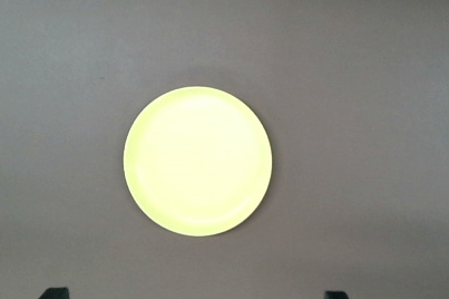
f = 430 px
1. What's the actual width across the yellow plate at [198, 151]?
I'd put it at 18.6 centimetres.
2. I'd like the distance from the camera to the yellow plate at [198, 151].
Around 54.9 centimetres.
